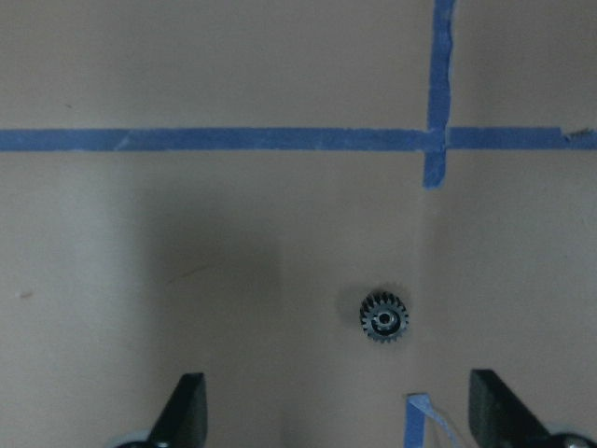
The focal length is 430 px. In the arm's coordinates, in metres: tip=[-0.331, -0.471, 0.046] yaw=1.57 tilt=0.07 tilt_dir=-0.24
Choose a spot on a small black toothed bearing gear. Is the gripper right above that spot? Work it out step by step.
Small black toothed bearing gear: at (384, 316)
Going straight down, the gripper lands at: (328, 327)
Offset right in the picture: about 0.027 m
Offset up in the picture: about 0.006 m
Picture right, in the arm's axes = (cos(yaw), sin(yaw)) = (cos(1.57), sin(1.57)) = (0.001, 1.000)
Picture up, in the arm's axes = (-sin(yaw), cos(yaw)) = (-1.000, 0.001)
Move = offset right * picture right + offset up * picture up = 0.027 * (0.001, 1.000) + 0.006 * (-1.000, 0.001) = (-0.006, 0.027) m
New position = tip + move = (-0.331, -0.471) + (-0.006, 0.027) = (-0.337, -0.444) m
Length of the move = sqrt((-0.006)^2 + 0.027^2) = 0.028 m
Lined up (within 0.02 m)? 0.028 >= 0.02, so no
